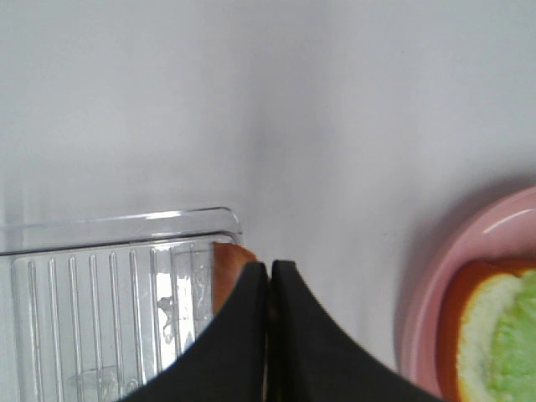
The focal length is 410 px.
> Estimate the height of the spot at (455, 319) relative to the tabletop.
0.019 meters.
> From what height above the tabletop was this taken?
0.245 meters.
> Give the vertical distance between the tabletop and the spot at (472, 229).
0.018 meters.
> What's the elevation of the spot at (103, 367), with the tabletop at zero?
0.000 meters.
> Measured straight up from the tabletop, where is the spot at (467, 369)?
0.025 meters.
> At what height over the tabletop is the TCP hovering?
0.125 meters.
